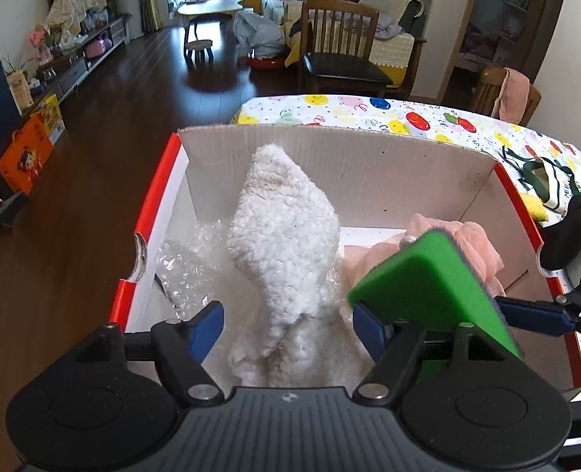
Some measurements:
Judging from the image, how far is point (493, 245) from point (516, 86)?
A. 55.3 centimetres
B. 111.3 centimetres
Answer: B
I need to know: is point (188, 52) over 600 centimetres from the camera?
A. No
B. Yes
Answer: A
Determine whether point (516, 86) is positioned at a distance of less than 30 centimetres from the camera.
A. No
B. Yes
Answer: A
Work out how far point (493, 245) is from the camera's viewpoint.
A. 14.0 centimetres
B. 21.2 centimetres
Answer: B
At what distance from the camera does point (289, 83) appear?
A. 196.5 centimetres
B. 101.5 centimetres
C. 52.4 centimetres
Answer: A
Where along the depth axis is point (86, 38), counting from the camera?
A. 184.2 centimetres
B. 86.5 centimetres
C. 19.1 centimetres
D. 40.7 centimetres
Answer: A
